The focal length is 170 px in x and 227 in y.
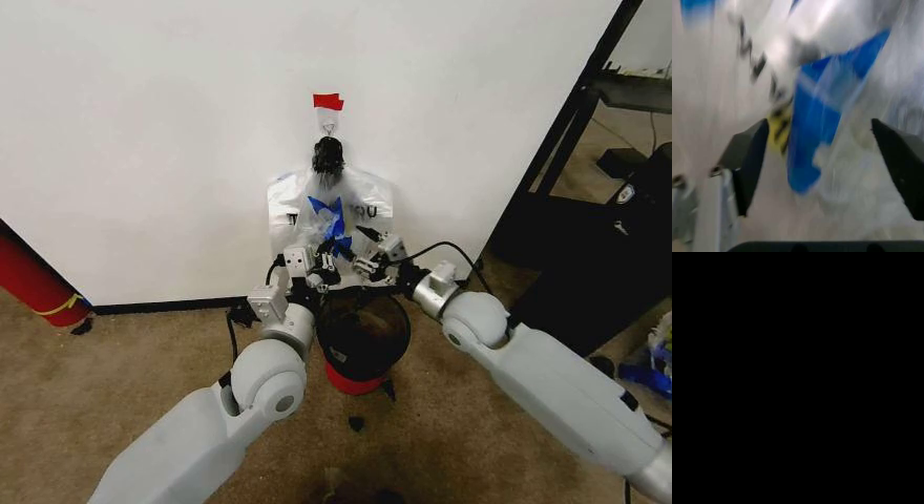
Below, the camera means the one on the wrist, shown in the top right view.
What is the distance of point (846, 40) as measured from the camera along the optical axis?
0.21 metres

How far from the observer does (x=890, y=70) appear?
198 mm

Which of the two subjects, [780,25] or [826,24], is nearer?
[826,24]

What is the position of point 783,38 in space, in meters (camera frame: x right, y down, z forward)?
(-0.022, -0.095, 0.249)

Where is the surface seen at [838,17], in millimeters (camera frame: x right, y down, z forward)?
(50, -99, 206)

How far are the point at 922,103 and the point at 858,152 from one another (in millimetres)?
95

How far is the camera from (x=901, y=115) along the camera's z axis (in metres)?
0.17

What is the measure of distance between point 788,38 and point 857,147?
5.88 inches

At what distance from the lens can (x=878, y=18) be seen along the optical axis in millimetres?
189

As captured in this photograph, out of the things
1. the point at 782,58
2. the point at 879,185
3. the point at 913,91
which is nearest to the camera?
the point at 913,91

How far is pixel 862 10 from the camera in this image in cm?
19.4

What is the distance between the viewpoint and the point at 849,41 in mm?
206

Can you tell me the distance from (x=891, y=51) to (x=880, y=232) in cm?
15.3

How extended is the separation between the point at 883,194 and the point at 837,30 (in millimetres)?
154

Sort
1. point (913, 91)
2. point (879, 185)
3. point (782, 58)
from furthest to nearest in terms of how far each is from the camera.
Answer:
point (782, 58) > point (879, 185) > point (913, 91)

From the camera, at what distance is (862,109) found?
219 millimetres

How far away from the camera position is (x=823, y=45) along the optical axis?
0.707ft

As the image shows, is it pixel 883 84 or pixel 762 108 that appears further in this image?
pixel 762 108

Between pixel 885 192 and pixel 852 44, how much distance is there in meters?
0.13

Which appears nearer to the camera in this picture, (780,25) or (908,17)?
(908,17)

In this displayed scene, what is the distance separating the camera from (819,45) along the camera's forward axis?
217 mm

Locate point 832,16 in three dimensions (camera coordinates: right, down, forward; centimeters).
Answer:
(4.3, -10.2, 20.9)

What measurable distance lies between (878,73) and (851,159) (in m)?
0.09
